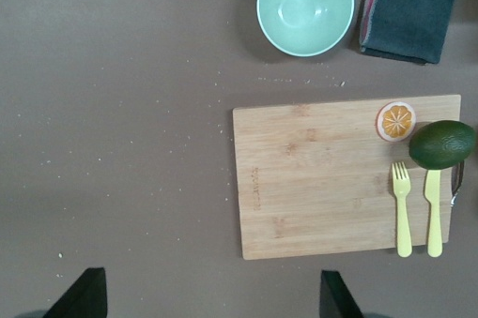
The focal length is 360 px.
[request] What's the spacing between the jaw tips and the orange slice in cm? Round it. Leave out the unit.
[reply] 43
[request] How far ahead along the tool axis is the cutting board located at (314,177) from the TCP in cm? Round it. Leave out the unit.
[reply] 37
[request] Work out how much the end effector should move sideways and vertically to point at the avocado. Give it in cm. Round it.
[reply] right: 28; up: 3
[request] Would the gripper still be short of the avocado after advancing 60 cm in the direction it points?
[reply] No
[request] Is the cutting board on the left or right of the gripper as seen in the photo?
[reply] right
